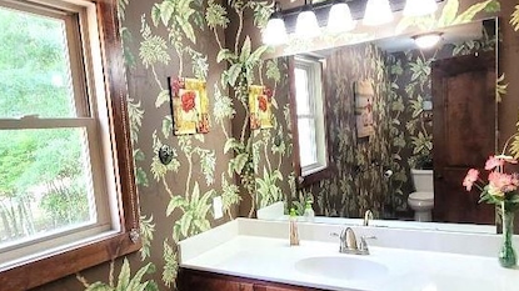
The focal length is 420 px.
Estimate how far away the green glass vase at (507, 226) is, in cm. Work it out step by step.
Endpoints: (507, 207), (507, 268)
Real size ≈ 25.1 cm
Size in the image = 268 - 207 = 61 px
Depth = focal length × real size / size in the image = 420 × 25.1 / 61 = 172.8 cm
